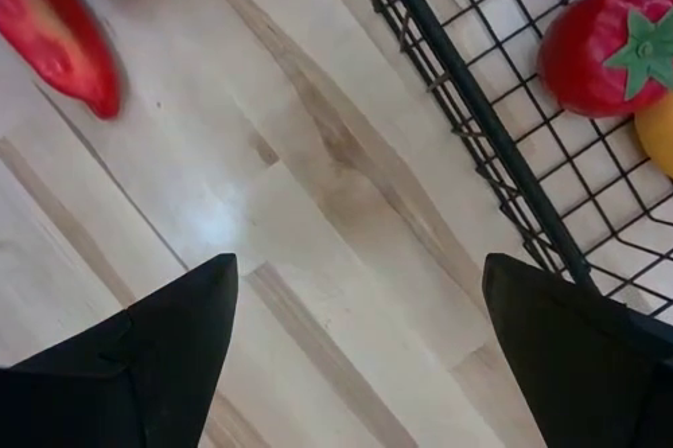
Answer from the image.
I need the approach-axis distance from the fingertips to the tomato near <618, 43>. -> 0.129 metres.
sideways + vertical offset from gripper axis to the tomato near <618, 43> -> Right by 0.130 metres, up by 0.054 metres.
